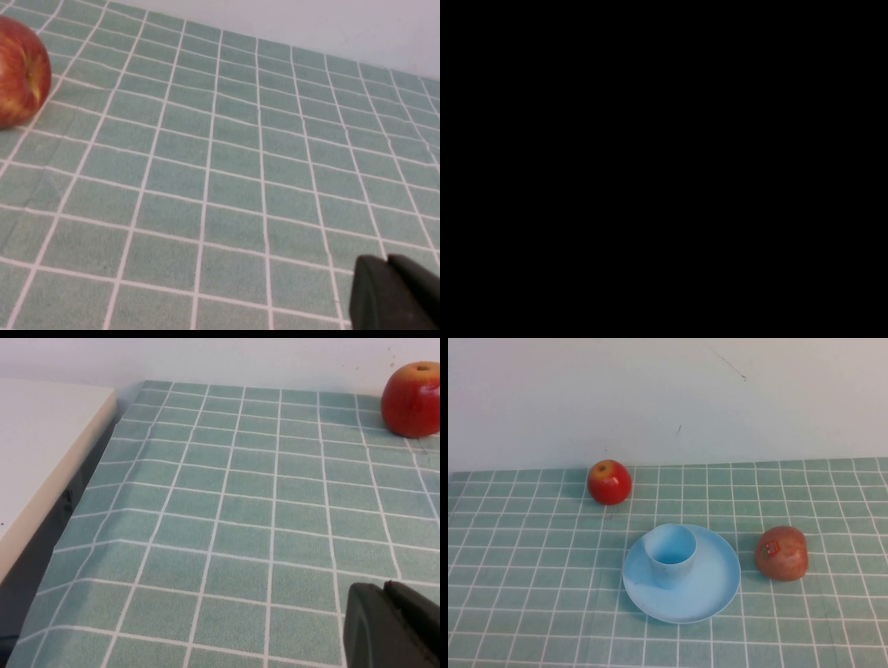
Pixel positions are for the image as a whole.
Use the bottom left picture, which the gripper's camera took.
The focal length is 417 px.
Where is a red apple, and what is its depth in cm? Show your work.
Location: (414, 400)
Edges: (410, 363), (410, 437)
Apparent span = 437 - 363 = 74 px
Real span ≈ 8.6 cm
Distance = focal length * real span / apparent span = 417 * 8.6 / 74 = 48.5 cm
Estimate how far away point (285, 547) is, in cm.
35.9
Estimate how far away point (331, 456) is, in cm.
47.7
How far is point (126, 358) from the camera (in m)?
0.607
